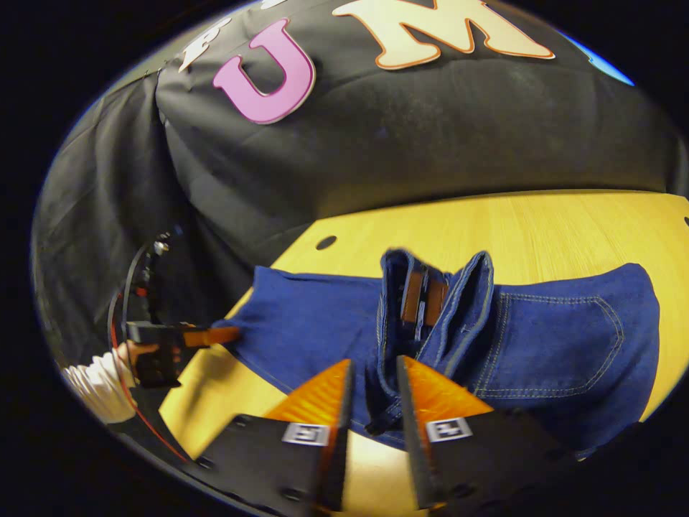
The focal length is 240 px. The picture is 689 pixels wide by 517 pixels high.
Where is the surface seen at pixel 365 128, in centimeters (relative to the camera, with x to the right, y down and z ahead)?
(3.2, -28.4, 38.1)

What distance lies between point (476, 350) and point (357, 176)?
17.40 inches

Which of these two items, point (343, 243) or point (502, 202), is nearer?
point (502, 202)

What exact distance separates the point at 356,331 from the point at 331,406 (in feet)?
0.574

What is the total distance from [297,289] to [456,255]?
0.259 m

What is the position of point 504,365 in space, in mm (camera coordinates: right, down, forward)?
(131, 104, 140)

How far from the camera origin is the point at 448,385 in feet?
0.298

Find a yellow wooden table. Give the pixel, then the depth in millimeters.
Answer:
(560, 230), 214 millimeters

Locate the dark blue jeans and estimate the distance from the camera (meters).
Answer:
(546, 344), 0.130 meters

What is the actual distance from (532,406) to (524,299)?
0.404 feet

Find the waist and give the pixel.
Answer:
[432,302]

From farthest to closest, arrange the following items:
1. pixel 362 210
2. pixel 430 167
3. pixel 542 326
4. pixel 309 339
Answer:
pixel 362 210 → pixel 430 167 → pixel 309 339 → pixel 542 326

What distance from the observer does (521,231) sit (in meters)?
0.254

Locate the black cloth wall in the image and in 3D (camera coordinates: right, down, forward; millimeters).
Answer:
[418,143], at (127, -241, 361)

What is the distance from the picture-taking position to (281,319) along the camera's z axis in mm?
343

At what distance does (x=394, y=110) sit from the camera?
1.073 ft

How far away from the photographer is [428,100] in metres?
0.283

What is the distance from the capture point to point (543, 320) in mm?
149

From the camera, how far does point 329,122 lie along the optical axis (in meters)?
0.399

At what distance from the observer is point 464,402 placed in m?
0.073
